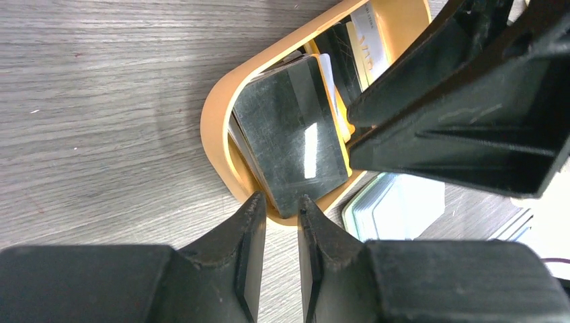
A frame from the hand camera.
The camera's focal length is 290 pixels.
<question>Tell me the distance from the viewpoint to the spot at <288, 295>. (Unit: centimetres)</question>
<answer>24.5 centimetres</answer>
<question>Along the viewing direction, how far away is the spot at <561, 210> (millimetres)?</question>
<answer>619 millimetres</answer>
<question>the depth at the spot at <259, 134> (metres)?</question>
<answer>0.156 metres</answer>
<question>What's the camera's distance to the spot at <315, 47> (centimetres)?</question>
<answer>18.9 centimetres</answer>
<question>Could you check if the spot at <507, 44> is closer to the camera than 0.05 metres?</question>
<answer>no</answer>
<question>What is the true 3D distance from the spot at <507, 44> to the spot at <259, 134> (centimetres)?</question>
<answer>10.9 centimetres</answer>
